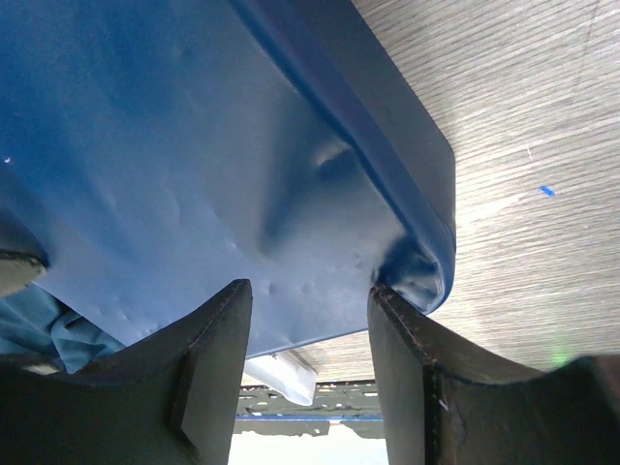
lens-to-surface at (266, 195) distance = 12.9 cm
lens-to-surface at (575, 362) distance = 3.6 cm
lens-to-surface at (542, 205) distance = 18.6 cm
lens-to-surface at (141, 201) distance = 14.7 cm
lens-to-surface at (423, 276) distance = 13.3 cm
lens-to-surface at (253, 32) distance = 9.6 cm
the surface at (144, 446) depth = 6.0 cm
